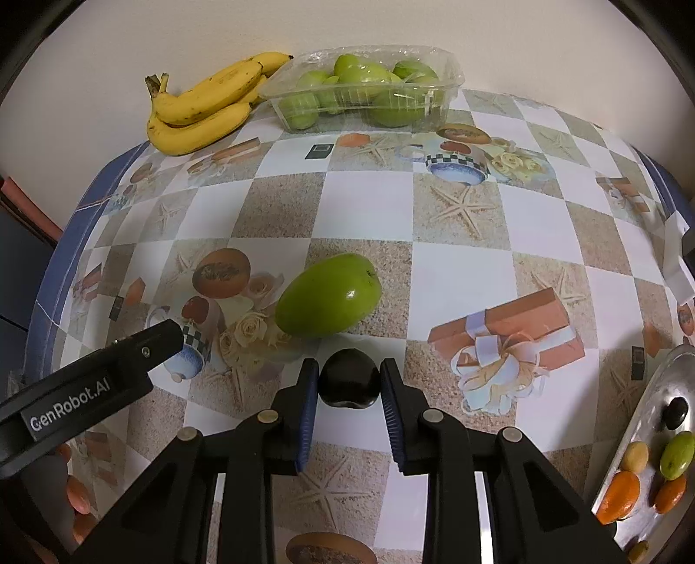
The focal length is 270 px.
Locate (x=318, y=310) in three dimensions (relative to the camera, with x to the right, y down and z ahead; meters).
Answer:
(-0.013, 0.006, 0.122)

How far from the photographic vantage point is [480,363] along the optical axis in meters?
0.13

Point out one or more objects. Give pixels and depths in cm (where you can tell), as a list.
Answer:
- metal tray (652, 404)
- dark round fruit (349, 382): 11.3 cm

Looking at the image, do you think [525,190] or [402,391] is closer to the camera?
[402,391]

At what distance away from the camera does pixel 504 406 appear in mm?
115

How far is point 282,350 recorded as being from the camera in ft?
0.48

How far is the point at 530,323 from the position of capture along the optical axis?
0.13 m

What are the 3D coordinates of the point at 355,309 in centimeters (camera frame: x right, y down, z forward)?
(0.4, 0.5, 12.4)

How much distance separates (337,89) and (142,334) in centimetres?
23.0

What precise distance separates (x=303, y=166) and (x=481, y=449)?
0.22 metres

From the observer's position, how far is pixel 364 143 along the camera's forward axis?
0.20 meters

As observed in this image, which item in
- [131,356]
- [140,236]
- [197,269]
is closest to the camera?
[131,356]

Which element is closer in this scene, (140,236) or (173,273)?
(173,273)

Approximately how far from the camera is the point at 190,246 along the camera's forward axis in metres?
0.19

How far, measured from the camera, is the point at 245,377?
145 millimetres

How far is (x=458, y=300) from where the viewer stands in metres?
0.14

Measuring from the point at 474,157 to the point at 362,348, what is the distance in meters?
0.18

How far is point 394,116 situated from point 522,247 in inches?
6.15
